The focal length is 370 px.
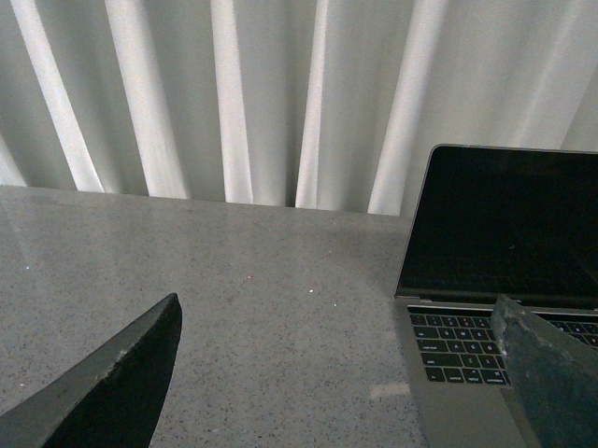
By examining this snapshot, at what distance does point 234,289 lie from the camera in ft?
1.566

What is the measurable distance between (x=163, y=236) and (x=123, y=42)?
0.285m

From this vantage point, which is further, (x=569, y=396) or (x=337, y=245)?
(x=337, y=245)

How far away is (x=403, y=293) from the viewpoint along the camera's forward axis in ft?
1.527

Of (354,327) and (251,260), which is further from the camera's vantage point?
(251,260)

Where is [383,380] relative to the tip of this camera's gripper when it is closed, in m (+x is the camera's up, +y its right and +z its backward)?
(-0.131, 0.076, -0.273)

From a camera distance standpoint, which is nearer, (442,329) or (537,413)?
(537,413)

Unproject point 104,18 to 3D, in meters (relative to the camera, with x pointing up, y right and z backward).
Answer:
(0.311, -0.286, -0.542)

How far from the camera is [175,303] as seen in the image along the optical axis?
9.3 centimetres

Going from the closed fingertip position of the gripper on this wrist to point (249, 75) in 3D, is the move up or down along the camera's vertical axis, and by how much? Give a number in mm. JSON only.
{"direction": "up", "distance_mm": 243}

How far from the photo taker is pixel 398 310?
0.452 m

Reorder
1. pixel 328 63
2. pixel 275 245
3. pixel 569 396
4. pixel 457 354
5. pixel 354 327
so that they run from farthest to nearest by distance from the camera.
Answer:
pixel 275 245 > pixel 328 63 > pixel 354 327 > pixel 457 354 > pixel 569 396

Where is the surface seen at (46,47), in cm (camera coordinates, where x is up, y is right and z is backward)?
(26.5, -36.7, -53.7)

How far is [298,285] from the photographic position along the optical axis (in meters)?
0.491

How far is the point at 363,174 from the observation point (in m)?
0.656

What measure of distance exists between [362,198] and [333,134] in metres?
0.149

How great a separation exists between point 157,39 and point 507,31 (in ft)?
1.634

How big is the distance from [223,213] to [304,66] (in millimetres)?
270

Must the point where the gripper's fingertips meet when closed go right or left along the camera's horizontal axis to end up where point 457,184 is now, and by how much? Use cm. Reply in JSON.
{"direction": "right", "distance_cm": 15.0}

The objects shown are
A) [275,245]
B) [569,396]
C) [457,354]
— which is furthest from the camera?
[275,245]

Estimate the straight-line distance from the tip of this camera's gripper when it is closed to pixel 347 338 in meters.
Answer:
0.335

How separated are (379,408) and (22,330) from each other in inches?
15.16

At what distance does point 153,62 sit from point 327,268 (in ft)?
1.299

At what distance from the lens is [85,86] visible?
0.595 metres

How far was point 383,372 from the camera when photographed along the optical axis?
1.253 feet

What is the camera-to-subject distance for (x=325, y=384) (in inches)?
14.44

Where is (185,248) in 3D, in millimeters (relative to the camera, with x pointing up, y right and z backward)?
(-28, -167, -549)
